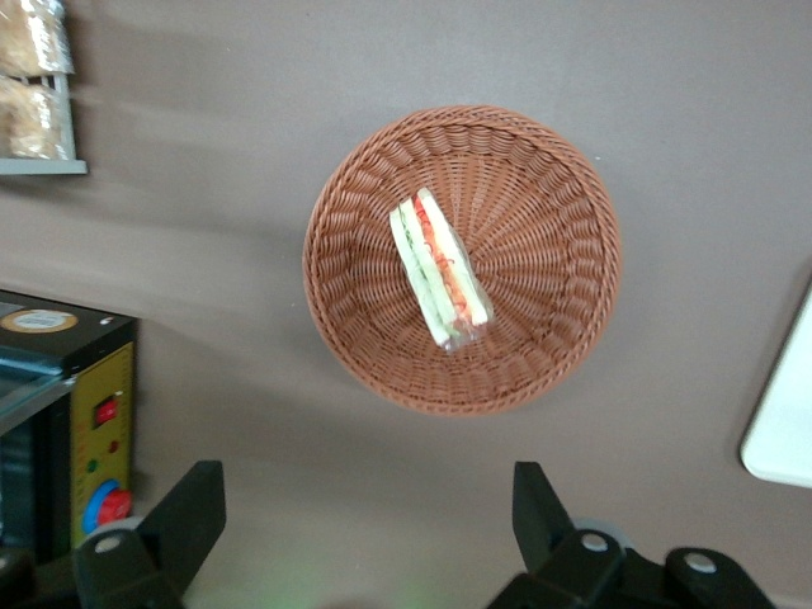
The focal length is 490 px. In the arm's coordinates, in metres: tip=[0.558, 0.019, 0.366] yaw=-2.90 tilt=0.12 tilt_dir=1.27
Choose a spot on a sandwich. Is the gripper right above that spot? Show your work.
Sandwich: at (440, 269)
Spot straight below the gripper: (412, 288)
Gap right in the picture ~ 0.026 m
Gap up in the picture ~ 0.016 m
Picture right, in the arm's axes = (cos(yaw), sin(yaw)) = (cos(-2.90), sin(-2.90)) = (-0.971, -0.239)
Picture up, in the arm's axes = (-sin(yaw), cos(yaw)) = (0.239, -0.971)
Move = gap right * picture right + gap up * picture up = 0.026 * (-0.971, -0.239) + 0.016 * (0.239, -0.971) = (-0.021, -0.022) m
Target = tip + move = (0.558, 0.019) + (-0.021, -0.022) = (0.537, -0.003) m
Distance to move = sqrt((-0.021)**2 + (-0.022)**2) = 0.030 m
Lined up (within 0.02 m)? 0.030 >= 0.02, so no
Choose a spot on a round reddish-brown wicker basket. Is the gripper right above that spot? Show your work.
Round reddish-brown wicker basket: at (341, 305)
Spot straight below the gripper: (412, 288)
Gap right in the picture ~ -0.075 m
Gap up in the picture ~ -0.033 m
Picture right, in the arm's axes = (cos(yaw), sin(yaw)) = (cos(-2.90), sin(-2.90)) = (-0.971, -0.239)
Picture up, in the arm's axes = (-sin(yaw), cos(yaw)) = (0.239, -0.971)
Move = gap right * picture right + gap up * picture up = -0.075 * (-0.971, -0.239) + (-0.033) * (0.239, -0.971) = (0.065, 0.050) m
Target = tip + move = (0.558, 0.019) + (0.065, 0.050) = (0.623, 0.069) m
Distance to move = sqrt(0.065**2 + 0.050**2) = 0.082 m
Lined up (within 0.02 m)? 0.082 >= 0.02, so no
